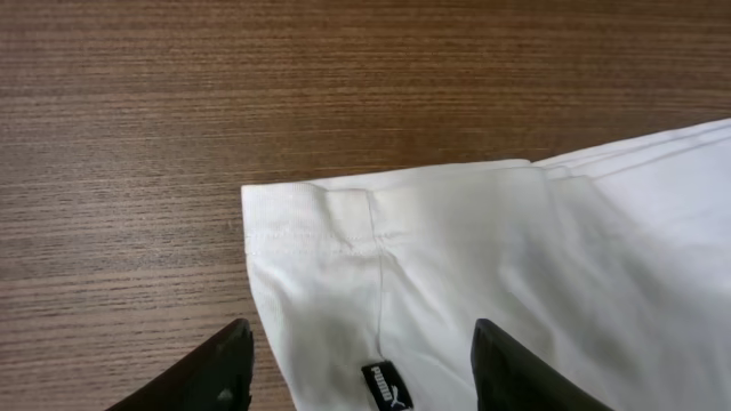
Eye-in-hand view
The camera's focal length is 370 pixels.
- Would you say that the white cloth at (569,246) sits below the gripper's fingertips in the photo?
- No.
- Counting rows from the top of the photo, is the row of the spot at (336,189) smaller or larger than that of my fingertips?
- Smaller.
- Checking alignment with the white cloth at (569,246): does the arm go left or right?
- Right.
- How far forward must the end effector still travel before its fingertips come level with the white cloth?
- 2.2 in.
